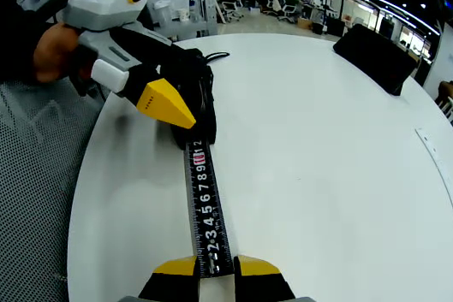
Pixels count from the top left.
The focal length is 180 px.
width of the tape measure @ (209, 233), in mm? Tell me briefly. 23 mm, roughly.
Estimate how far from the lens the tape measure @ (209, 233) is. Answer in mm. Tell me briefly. 124 mm, roughly.
